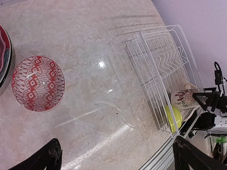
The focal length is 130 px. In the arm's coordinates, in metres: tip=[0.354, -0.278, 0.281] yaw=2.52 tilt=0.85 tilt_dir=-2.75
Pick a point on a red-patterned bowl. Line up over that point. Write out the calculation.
Red-patterned bowl: pixel (38, 83)
Spot straight below the gripper: (63, 121)
Error right in the picture ≈ -0.070 m
Error up in the picture ≈ 0.090 m
Picture right, in the arm's axes = (cos(yaw), sin(yaw)) = (cos(2.52), sin(2.52)) = (-0.813, 0.582)
Picture up, in the arm's axes = (-sin(yaw), cos(yaw)) = (-0.582, -0.813)
Move = error right * picture right + error up * picture up = -0.070 * (-0.813, 0.582) + 0.090 * (-0.582, -0.813) = (0.005, -0.114) m
New position = tip + move = (0.354, -0.278) + (0.005, -0.114) = (0.359, -0.392) m
Length of the move = sqrt(0.005^2 + (-0.114)^2) = 0.114 m
Lined up before moving (within 0.02 m)? 0.114 >= 0.02, so no
